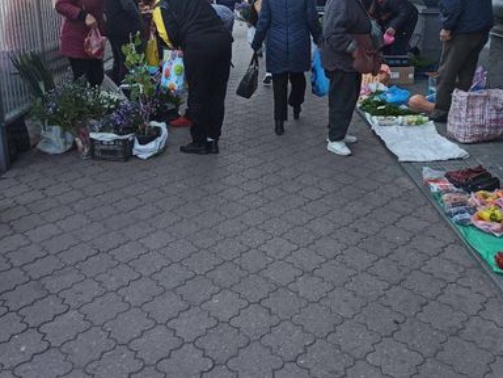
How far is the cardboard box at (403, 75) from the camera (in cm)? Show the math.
Opposite edges: (390, 75), (414, 75)
Real size ≈ 33.8 cm
Size in pixels = 414 − 390 = 24 px
Focal length ≈ 590 px
Distance = focal length × real size / size in pixels = 590 × 33.8 / 24 = 830.9 cm
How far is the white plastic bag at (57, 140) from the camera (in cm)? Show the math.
Opposite edges: (37, 143), (73, 143)
Real size ≈ 34.3 cm
Size in pixels = 73 − 37 = 36 px
Distance = focal length × real size / size in pixels = 590 × 34.3 / 36 = 562.1 cm
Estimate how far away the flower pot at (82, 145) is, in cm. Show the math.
Opposite edges: (80, 127), (84, 159)
Real size ≈ 30.0 cm
Size in pixels = √((84 − 80)² + (159 − 127)²) = 32 px
Distance = focal length × real size / size in pixels = 590 × 30.0 / 32 = 553.1 cm
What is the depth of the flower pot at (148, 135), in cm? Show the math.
Opposite edges: (138, 141), (159, 127)
Real size ≈ 24.7 cm
Size in pixels = √((159 − 138)² + (141 − 127)²) = 25 px
Distance = focal length × real size / size in pixels = 590 × 24.7 / 25 = 582.9 cm
